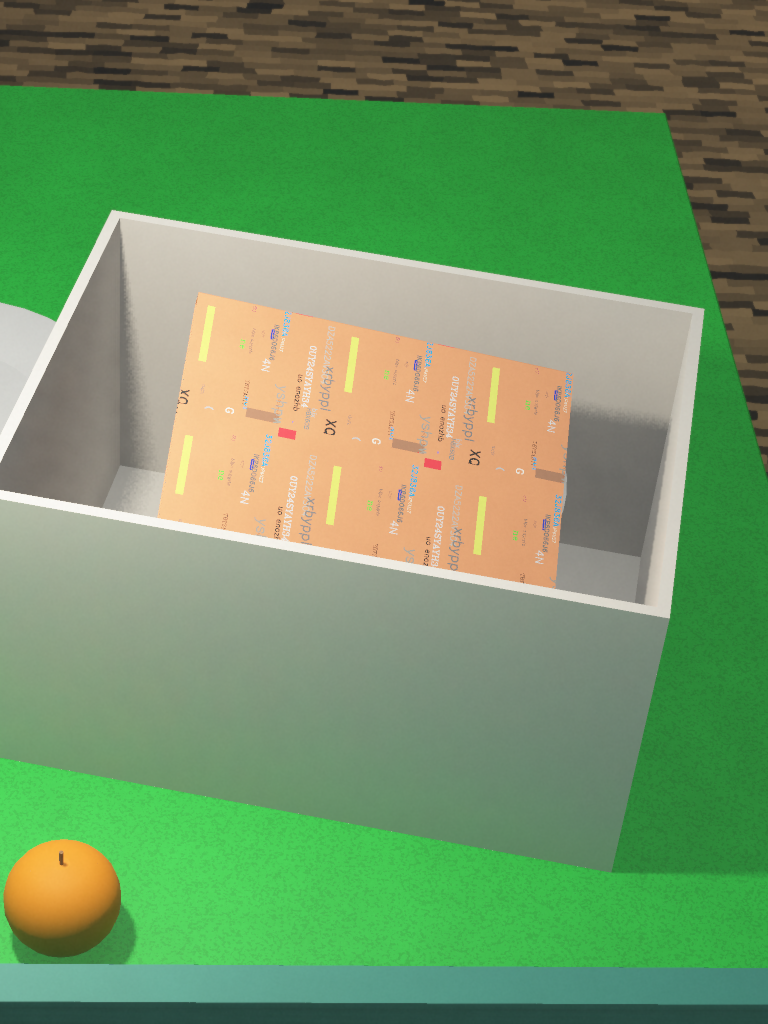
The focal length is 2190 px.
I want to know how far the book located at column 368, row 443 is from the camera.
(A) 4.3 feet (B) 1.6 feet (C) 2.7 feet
A
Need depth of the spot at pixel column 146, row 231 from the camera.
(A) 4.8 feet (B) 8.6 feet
A
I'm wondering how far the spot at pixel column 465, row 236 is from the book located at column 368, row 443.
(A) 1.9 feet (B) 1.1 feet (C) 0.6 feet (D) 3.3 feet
A
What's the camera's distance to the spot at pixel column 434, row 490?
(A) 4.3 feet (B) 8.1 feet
A
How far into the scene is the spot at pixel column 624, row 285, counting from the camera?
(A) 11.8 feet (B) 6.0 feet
B
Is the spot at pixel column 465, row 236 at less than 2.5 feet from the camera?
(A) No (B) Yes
A
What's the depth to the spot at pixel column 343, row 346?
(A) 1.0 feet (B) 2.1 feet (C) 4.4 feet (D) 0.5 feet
C
